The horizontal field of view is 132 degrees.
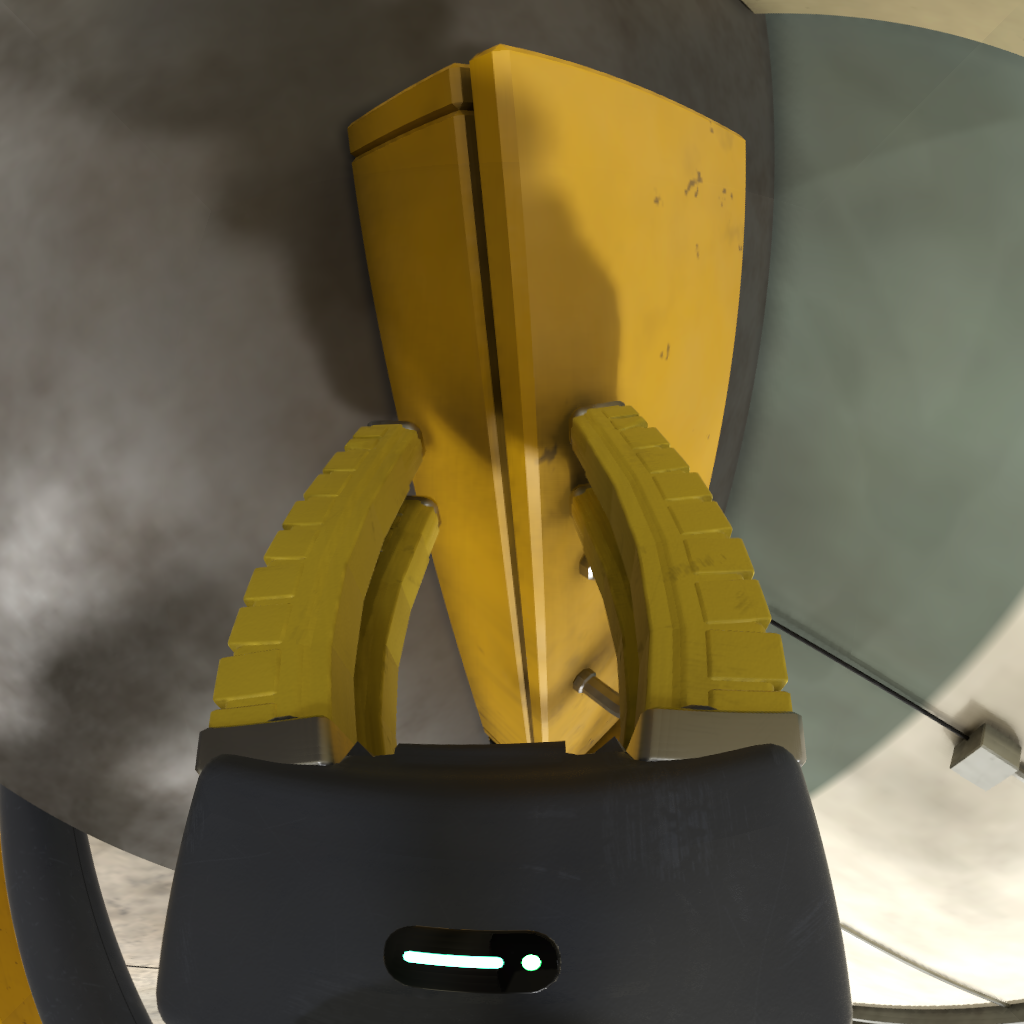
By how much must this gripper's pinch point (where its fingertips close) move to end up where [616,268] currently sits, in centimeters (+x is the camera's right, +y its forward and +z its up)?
(3.6, -2.6, 6.4)

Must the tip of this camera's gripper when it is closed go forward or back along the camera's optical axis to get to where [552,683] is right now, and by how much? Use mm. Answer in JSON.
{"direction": "forward", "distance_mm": 76}

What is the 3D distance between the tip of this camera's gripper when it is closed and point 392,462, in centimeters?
4.0

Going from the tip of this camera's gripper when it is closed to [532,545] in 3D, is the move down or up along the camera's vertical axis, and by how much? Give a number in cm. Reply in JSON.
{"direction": "down", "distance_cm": 2.3}

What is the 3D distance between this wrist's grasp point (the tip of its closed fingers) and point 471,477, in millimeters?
22

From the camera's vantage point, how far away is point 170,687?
6.22 inches

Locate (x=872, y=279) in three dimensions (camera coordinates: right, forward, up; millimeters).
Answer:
(399, 331, 258)

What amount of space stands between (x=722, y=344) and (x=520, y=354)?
0.141 metres

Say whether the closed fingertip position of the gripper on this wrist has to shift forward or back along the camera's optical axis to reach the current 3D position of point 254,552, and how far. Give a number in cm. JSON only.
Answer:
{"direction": "forward", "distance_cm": 2.4}

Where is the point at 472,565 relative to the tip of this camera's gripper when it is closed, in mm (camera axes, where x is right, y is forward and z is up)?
(-14, 60, -37)

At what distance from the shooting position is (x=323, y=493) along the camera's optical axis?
0.349ft

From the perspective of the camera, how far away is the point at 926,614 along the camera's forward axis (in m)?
0.426

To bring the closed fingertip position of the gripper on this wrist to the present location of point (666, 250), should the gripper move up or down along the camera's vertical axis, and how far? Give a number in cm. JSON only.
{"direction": "up", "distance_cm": 8.2}

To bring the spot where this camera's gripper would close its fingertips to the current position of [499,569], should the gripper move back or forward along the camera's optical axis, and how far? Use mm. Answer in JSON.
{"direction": "forward", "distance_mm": 39}

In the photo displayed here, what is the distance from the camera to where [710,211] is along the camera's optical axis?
14.3cm

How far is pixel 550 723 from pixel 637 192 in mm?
271

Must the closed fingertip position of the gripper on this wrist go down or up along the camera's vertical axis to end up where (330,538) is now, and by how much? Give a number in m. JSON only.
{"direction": "down", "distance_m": 0.017}

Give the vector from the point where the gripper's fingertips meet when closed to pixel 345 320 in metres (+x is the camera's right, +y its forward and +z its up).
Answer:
(-0.062, 0.010, 0.064)

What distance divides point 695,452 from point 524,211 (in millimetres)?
172

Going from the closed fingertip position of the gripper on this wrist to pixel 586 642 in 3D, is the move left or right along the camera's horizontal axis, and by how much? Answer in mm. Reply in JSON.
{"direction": "right", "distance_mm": 44}
